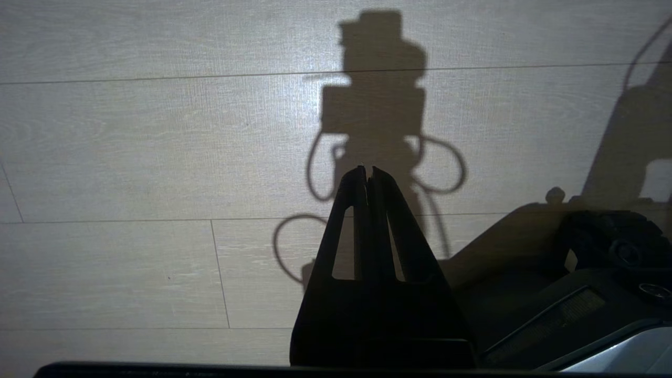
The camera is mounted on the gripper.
Q: Give me the depth of the spot at (104, 242). In mm, please. Format: JSON
A: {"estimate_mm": 520}
Q: Please report the distance between the lens and the spot at (298, 19). In mm, please. Format: JSON
A: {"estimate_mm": 408}
Q: Find the distance between the spot at (328, 94) and the camera. In mm, please. Format: JSON
A: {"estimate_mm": 437}
Q: How far is the spot at (13, 159) from me, looking through this camera (mm)? Format: JSON
A: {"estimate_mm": 478}
Q: Checking: how far is the spot at (101, 229) from my camera right now (mm)? Format: JSON
A: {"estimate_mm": 511}
